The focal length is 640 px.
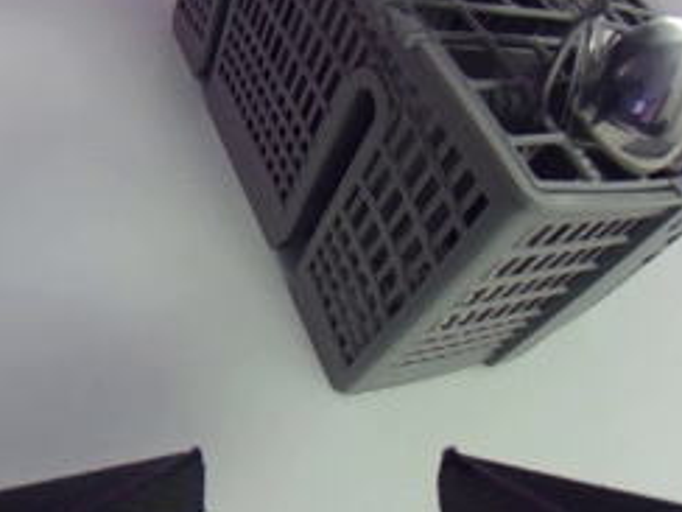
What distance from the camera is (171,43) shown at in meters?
0.294

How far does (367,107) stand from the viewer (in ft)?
0.591

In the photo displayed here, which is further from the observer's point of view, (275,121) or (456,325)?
(275,121)

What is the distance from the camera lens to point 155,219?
23.5 centimetres

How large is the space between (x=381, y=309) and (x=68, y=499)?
0.123 meters

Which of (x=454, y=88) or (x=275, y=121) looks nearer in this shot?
(x=454, y=88)

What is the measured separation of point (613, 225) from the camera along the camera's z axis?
0.165 m

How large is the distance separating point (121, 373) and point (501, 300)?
4.82 inches

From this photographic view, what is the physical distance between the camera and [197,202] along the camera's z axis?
0.245m

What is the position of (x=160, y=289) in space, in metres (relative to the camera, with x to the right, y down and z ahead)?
(-0.064, 0.011, 0.219)

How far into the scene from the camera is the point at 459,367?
24.1 cm

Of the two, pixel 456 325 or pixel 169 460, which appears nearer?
pixel 169 460

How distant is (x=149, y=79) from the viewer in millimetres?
275

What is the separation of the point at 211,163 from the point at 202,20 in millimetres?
68

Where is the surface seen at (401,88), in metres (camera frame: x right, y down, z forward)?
(0.015, -0.043, 0.159)

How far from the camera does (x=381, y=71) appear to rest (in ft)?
0.535

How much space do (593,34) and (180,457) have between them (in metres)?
0.124
